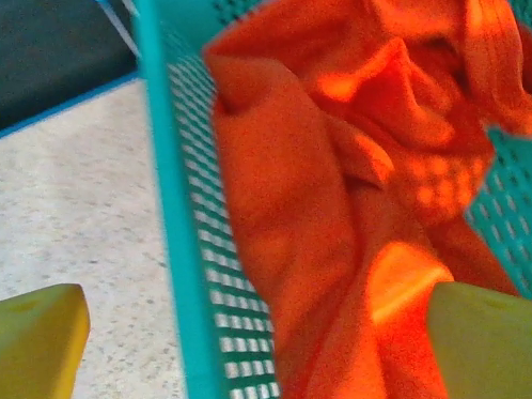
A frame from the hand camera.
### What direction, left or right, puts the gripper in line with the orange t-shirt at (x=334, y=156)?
right

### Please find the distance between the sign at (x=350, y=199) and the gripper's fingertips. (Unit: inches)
I don't see a sign.

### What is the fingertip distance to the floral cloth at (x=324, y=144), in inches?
I can't tell, because I don't see any floral cloth.

